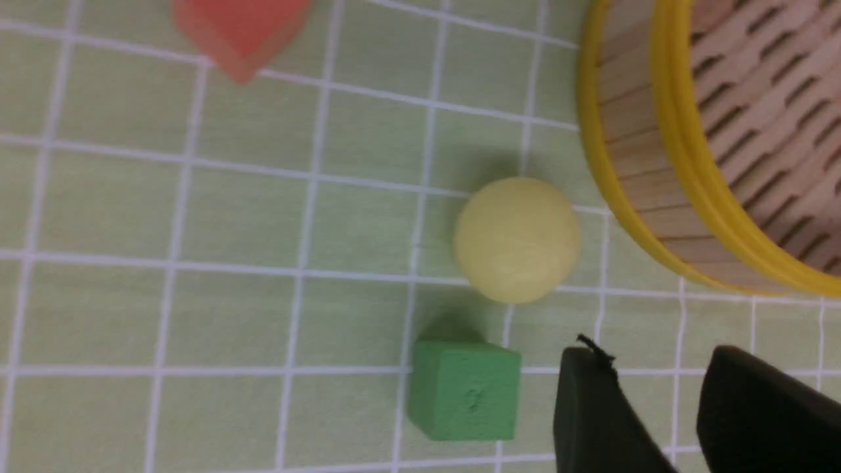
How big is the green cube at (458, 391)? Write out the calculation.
Physical size ≈ 4.6 cm
Endpoints: (410, 389), (517, 394)
Size in pixels = √((517 - 410)² + (394 - 389)²) = 107 px
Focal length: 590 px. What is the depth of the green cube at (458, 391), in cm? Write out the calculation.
Distance from the camera = focal length · physical size / size in pixels = 590 · 4.6 / 107 = 25.4 cm
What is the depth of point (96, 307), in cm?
22.2
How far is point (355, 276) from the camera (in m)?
0.254
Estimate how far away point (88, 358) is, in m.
0.221
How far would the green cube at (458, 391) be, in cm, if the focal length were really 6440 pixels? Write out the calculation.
Distance from the camera = focal length · physical size / size in pixels = 6440 · 4.6 / 107 = 276.9 cm
